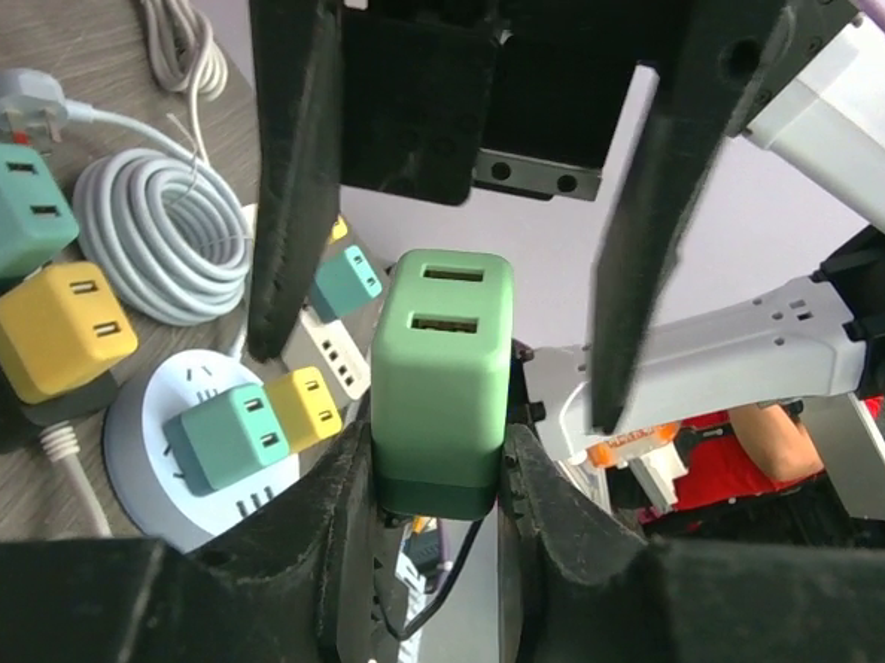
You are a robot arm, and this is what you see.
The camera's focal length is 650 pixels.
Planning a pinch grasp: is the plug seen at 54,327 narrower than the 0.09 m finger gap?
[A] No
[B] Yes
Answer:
B
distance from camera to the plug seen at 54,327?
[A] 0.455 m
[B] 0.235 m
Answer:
B
